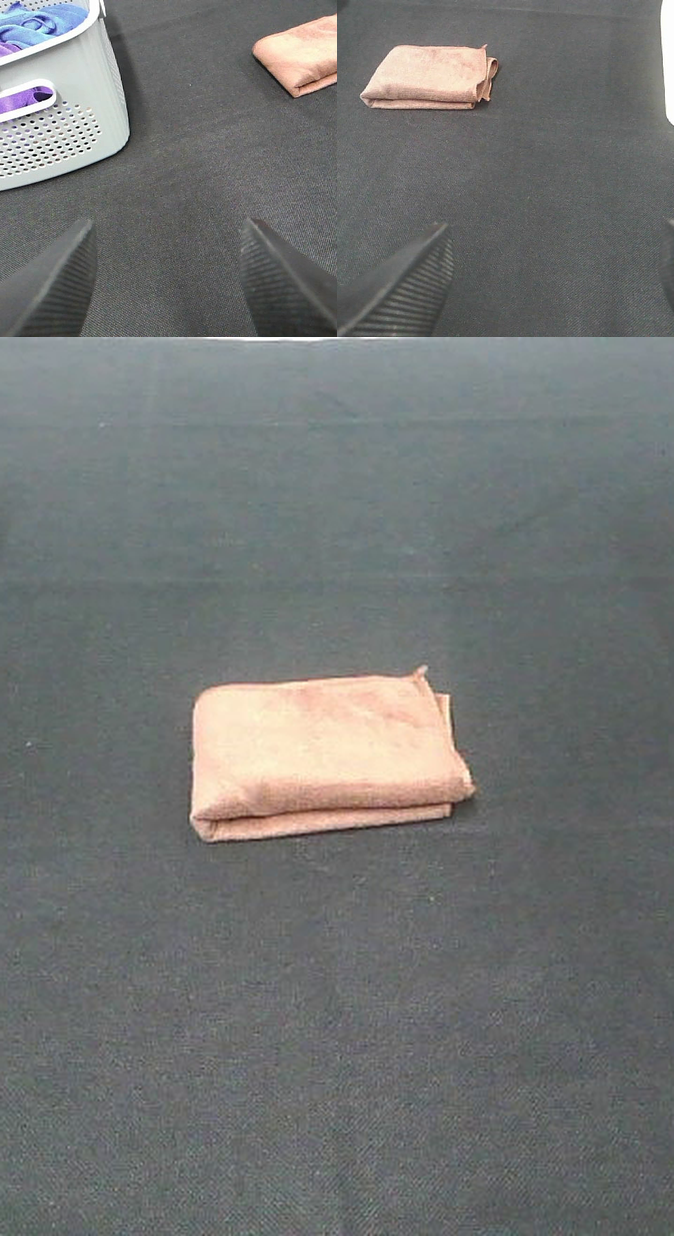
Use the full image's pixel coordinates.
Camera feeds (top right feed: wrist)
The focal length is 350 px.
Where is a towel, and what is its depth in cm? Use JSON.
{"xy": [431, 76], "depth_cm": 51.6}
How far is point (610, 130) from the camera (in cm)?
48.6
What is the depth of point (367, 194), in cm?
42.4
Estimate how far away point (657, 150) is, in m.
0.463
